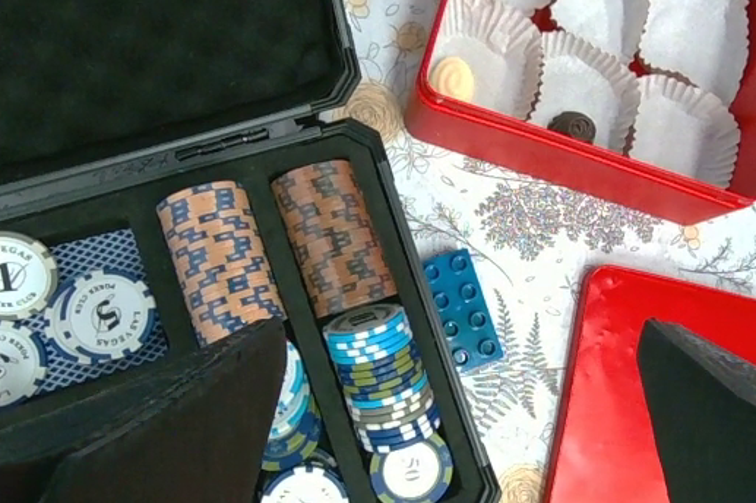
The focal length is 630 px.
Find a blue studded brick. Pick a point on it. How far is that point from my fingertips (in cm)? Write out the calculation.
Where the fingertips would meet: pixel (463, 337), depth: about 14.9 cm
Blue studded brick: pixel (464, 307), depth: about 34.3 cm
Forward = object depth - fingertip depth = 34.3 - 14.9 = 19.4 cm
Right of the fingertips: about -0.2 cm
Down from the fingertips: about 0.8 cm
Total distance = sqrt(forward^2 + right^2 + down^2) = sqrt(19.4^2 + (-0.2)^2 + 0.8^2) = 19.4 cm
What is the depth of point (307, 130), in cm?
30.5
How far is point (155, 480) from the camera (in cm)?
8.7
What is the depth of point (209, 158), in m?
0.292
